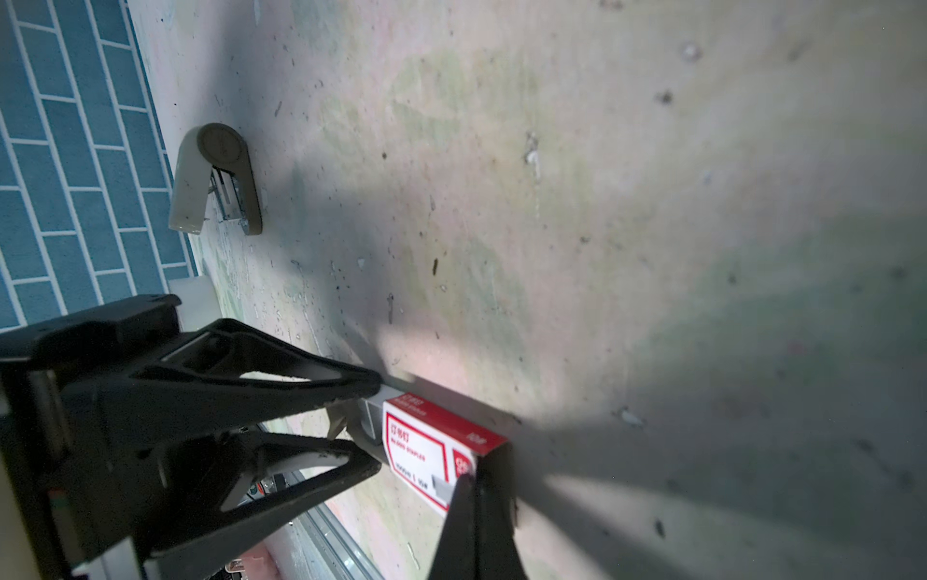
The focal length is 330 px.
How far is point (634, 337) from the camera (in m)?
0.065
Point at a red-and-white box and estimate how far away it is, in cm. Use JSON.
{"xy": [439, 448], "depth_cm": 9.7}
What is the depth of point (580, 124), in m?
0.064
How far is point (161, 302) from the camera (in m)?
0.132
